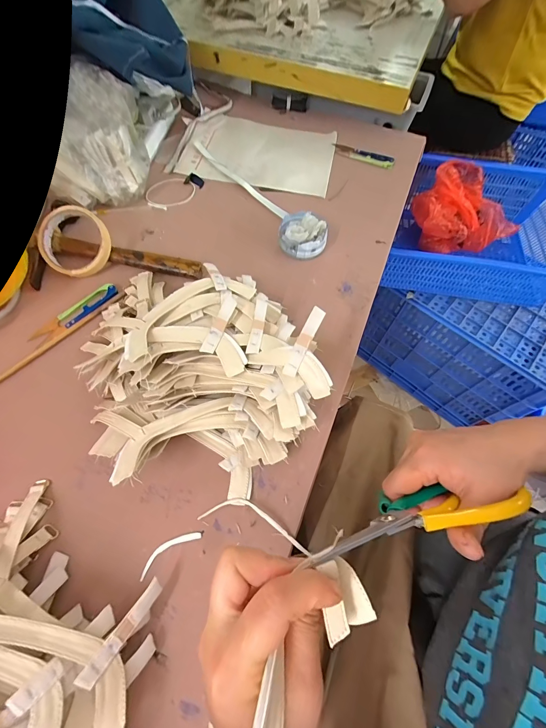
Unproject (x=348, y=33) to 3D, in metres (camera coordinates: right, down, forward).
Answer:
(0.147, -0.643, 0.619)

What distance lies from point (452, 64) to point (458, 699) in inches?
45.99

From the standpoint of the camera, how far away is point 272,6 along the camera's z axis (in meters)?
0.583

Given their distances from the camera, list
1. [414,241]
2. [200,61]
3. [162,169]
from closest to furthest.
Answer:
[162,169] < [200,61] < [414,241]

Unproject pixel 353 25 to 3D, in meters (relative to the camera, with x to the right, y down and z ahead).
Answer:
(0.161, -0.675, 0.635)

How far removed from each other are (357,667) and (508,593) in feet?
0.475

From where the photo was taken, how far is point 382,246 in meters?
0.495

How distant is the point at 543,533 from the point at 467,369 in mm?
785

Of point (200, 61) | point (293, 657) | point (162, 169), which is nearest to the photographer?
point (293, 657)

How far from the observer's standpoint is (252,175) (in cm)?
55.4

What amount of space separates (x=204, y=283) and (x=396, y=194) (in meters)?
0.391

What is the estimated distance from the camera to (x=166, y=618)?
0.916 feet

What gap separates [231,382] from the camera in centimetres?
32.8

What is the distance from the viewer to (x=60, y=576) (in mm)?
282

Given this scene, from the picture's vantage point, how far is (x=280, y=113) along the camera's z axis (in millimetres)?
656

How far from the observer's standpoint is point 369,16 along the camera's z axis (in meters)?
0.627

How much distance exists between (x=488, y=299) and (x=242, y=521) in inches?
33.62

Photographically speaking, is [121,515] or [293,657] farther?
[121,515]

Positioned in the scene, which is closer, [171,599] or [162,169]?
[171,599]

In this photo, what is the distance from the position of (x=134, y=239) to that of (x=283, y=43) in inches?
18.90

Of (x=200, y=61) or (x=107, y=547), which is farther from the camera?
(x=200, y=61)

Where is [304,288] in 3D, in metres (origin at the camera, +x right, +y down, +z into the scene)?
(0.044, -0.107, 0.452)

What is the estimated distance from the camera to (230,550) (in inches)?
7.56
